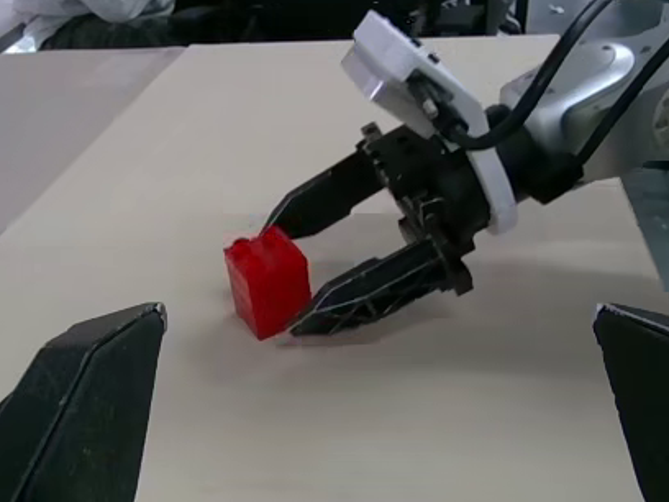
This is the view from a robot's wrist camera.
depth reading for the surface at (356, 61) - 28 centimeters
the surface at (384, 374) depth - 28 centimeters
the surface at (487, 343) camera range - 29 centimeters
